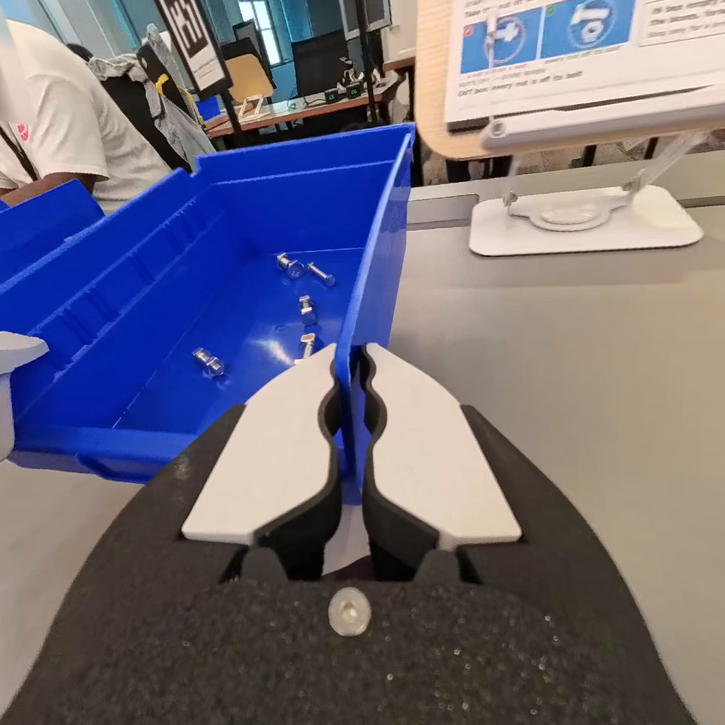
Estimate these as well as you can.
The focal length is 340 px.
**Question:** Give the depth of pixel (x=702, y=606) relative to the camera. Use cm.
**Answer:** 15.8

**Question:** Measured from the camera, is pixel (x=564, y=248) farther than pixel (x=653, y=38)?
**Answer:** yep

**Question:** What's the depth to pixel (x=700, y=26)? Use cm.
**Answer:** 27.0

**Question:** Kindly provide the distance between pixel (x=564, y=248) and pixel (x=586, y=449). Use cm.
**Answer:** 26.2

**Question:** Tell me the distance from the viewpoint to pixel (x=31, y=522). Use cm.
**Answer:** 25.3

